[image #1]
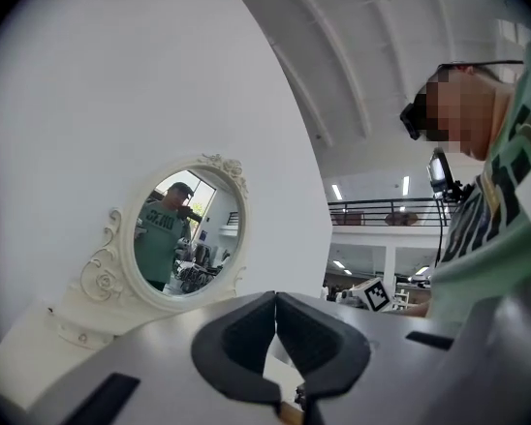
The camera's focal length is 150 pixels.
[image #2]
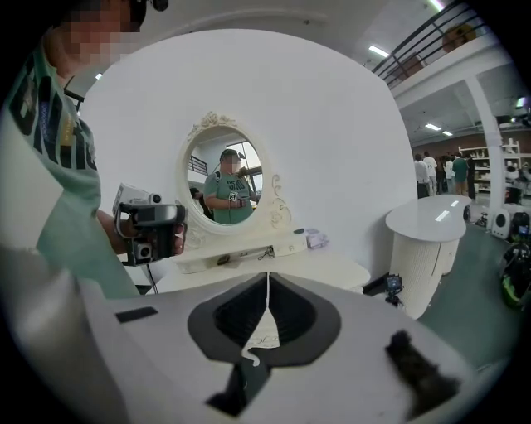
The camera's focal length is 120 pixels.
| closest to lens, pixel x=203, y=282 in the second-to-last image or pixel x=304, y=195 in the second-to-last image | pixel x=203, y=282 in the second-to-last image |
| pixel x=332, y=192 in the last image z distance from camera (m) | 0.7 |
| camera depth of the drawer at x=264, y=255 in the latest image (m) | 0.7 |
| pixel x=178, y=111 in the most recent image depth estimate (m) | 0.6 |
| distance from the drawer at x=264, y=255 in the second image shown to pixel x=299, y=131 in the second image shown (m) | 0.7 |
